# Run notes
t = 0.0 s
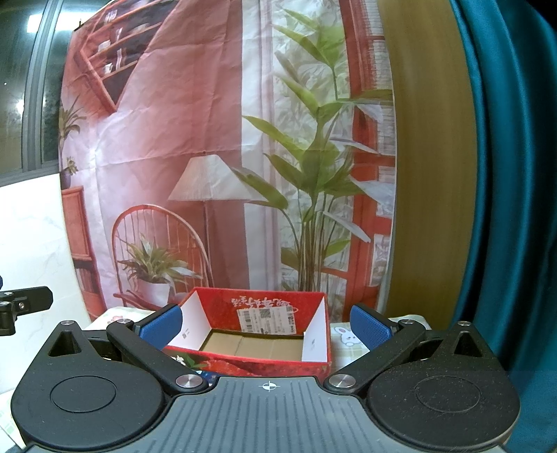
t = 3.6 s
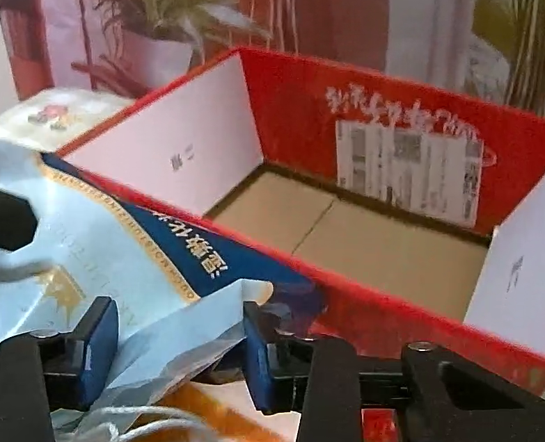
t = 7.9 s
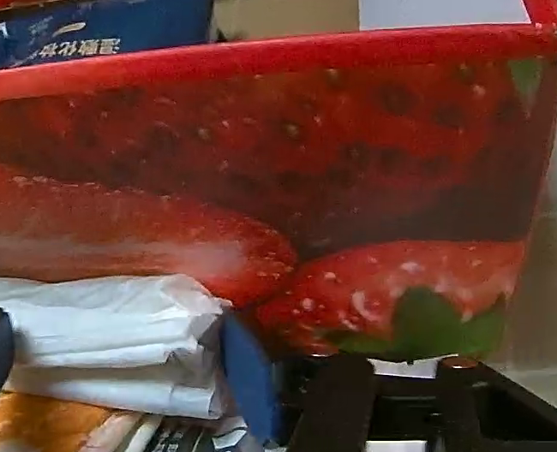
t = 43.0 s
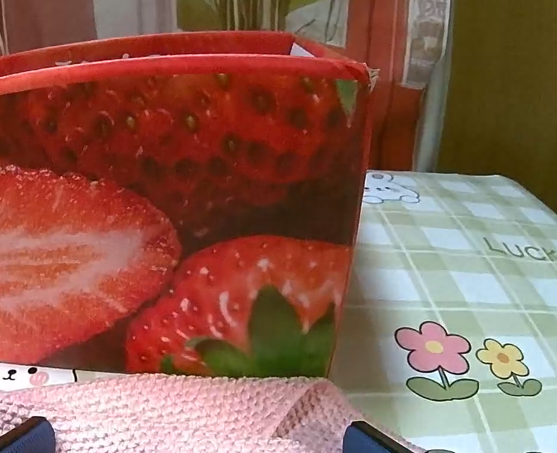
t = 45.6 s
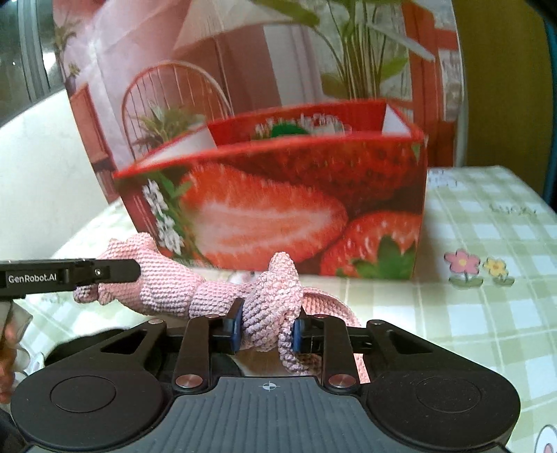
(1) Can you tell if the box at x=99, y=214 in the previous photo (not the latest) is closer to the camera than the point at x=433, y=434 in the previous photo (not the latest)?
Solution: Yes
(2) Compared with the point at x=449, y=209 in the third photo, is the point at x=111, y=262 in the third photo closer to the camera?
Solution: No
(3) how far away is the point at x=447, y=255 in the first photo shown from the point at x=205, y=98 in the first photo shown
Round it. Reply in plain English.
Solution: A string stretched from the point at x=205, y=98 in the first photo shown to the point at x=447, y=255 in the first photo shown would measure 32 inches.
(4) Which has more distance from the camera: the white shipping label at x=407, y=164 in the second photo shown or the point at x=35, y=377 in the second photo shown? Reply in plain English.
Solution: Between the point at x=35, y=377 in the second photo shown and the white shipping label at x=407, y=164 in the second photo shown, the more distant from the lens is the white shipping label at x=407, y=164 in the second photo shown.
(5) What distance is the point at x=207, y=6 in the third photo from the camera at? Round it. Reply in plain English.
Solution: The distance from the camera to the point at x=207, y=6 in the third photo comes out to 11 inches.
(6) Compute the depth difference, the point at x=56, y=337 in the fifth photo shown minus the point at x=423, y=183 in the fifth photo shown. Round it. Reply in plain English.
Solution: The camera's distance to the point at x=56, y=337 in the fifth photo shown is greater than its distance to the point at x=423, y=183 in the fifth photo shown by 3 inches.
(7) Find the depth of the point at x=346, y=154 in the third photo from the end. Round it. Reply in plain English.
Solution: The point at x=346, y=154 in the third photo from the end appears at a camera distance of 5 inches.
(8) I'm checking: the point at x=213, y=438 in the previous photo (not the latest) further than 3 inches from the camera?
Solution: Yes
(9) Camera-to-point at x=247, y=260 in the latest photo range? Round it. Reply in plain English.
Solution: From the lens, the point at x=247, y=260 in the latest photo is about 10 inches away.
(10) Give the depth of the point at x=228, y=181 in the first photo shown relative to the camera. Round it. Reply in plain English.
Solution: The point at x=228, y=181 in the first photo shown lies at roughly 26 inches from the camera.
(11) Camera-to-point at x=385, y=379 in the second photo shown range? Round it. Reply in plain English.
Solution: The point at x=385, y=379 in the second photo shown is at a depth of 4 inches.
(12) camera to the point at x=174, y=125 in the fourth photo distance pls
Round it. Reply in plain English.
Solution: The distance between the lens and the point at x=174, y=125 in the fourth photo is 5 inches.
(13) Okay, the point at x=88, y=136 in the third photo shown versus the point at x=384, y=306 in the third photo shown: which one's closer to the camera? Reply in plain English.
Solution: Between the point at x=88, y=136 in the third photo shown and the point at x=384, y=306 in the third photo shown, the one closer to the camera is the point at x=88, y=136 in the third photo shown.
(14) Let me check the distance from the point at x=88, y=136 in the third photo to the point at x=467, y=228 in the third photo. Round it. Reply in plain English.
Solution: The 3D distance between the point at x=88, y=136 in the third photo and the point at x=467, y=228 in the third photo comes to 3 inches.
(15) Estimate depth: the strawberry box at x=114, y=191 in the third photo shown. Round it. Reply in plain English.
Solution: The strawberry box at x=114, y=191 in the third photo shown lies at roughly 6 inches from the camera.
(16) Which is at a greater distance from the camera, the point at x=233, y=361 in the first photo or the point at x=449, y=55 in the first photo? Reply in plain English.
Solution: Out of the point at x=233, y=361 in the first photo and the point at x=449, y=55 in the first photo, the one further from the camera is the point at x=449, y=55 in the first photo.
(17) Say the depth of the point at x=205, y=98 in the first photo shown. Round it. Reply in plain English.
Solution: The camera is separated from the point at x=205, y=98 in the first photo shown by 25 inches.
